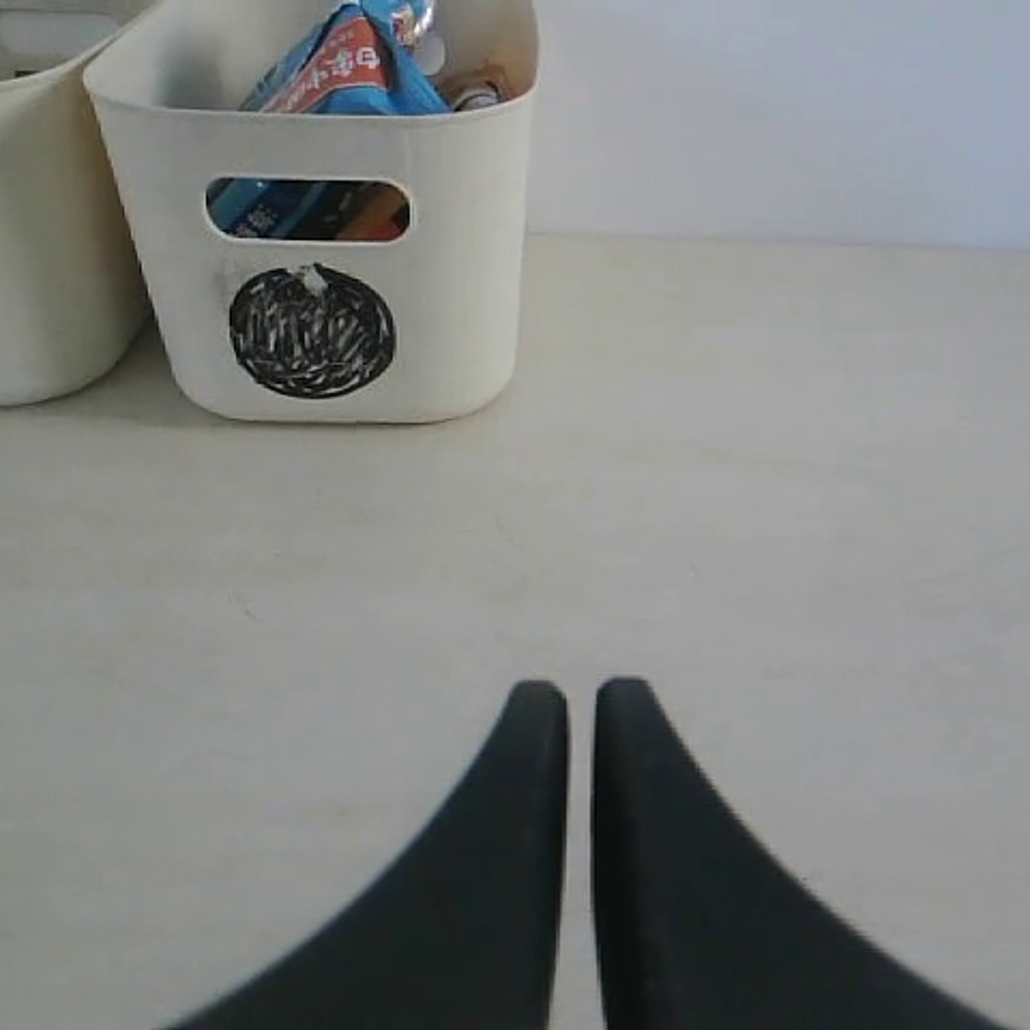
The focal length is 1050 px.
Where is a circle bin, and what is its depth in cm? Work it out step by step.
Location: (432, 299)
Edge pixels: (127, 211), (524, 211)
Size in pixels = 524 - 127 = 397 px
True size ~ 15.6 cm
Distance from the camera = focal length * true size / size in pixels = 1050 * 15.6 / 397 = 41.3 cm
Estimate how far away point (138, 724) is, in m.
0.333
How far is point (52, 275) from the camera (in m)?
0.450
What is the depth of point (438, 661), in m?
0.360
